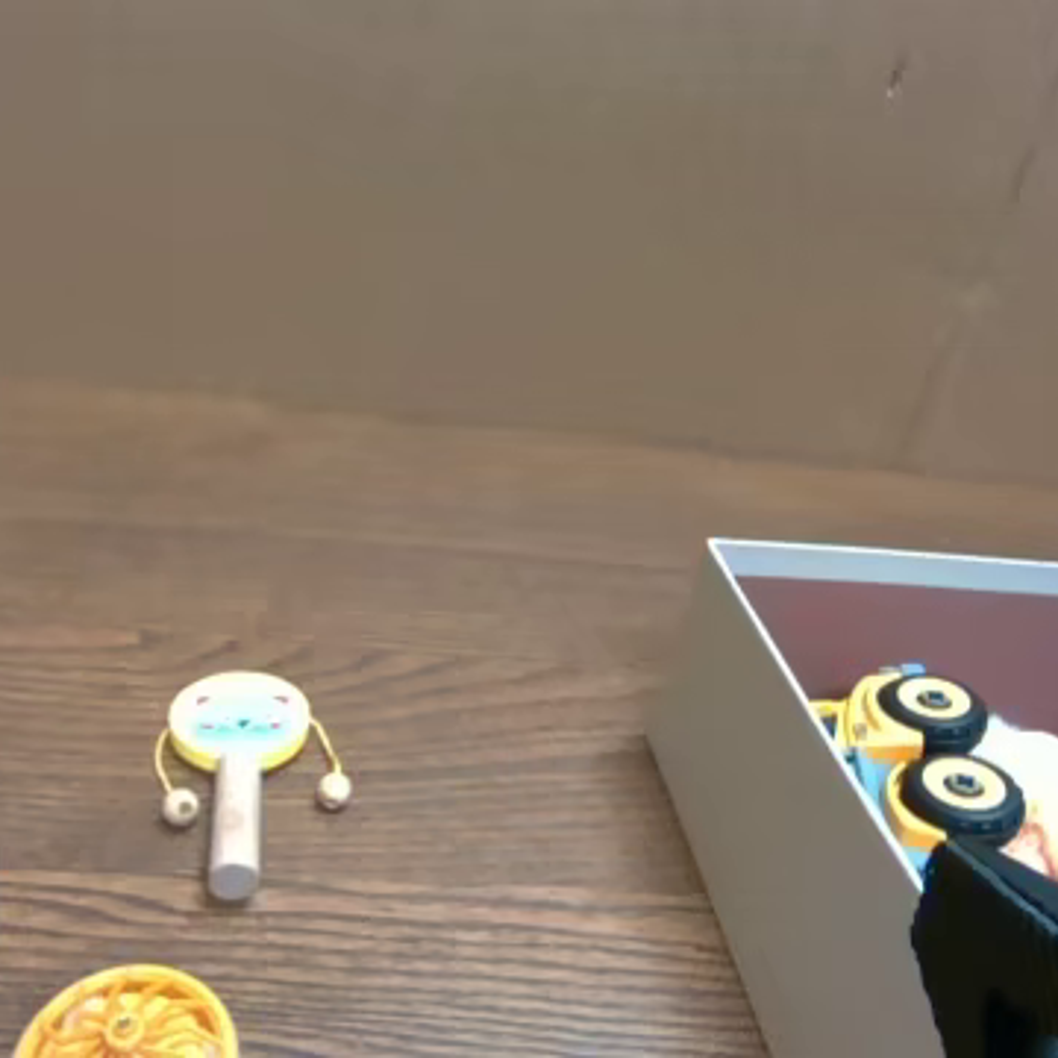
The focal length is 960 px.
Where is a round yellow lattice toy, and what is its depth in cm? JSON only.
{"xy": [139, 1012], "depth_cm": 22.7}
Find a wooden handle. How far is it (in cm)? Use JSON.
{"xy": [236, 777], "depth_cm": 31.2}
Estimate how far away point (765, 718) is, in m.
0.29
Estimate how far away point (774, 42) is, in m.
0.52
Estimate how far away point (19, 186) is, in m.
0.54
